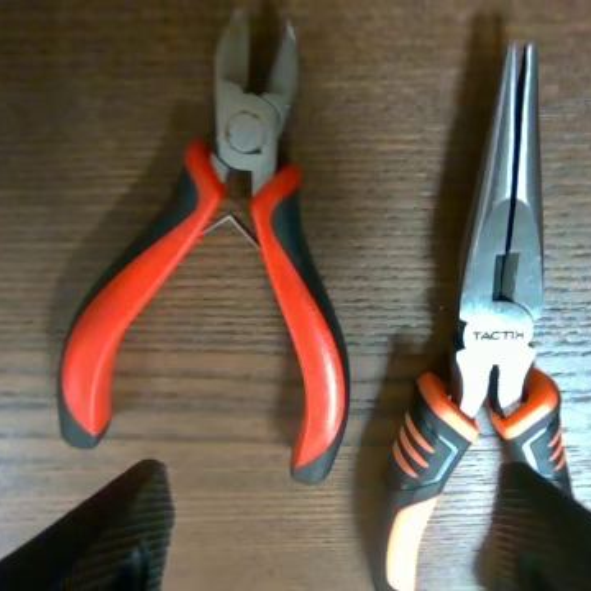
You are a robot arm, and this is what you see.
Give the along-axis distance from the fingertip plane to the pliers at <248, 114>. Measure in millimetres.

~39 mm.

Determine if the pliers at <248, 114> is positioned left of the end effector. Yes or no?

Yes.

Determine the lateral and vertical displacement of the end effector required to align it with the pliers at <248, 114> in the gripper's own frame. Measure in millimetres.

16 mm left and 60 mm up.

